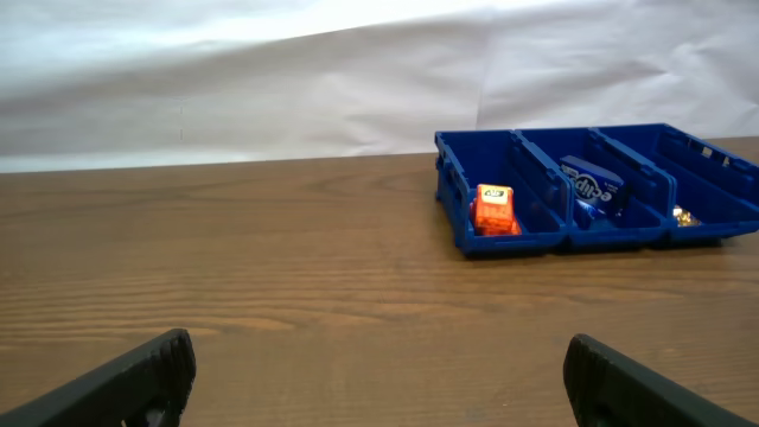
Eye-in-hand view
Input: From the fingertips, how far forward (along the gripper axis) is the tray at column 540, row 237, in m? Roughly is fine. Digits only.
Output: 0.26
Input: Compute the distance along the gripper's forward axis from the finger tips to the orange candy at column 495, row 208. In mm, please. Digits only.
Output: 287
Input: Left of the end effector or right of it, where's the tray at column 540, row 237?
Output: right
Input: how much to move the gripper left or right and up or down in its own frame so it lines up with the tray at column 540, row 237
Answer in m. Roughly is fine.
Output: right 0.15 and down 0.11
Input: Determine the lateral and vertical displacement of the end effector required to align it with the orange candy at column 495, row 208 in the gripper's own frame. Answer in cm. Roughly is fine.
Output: right 11 and down 9
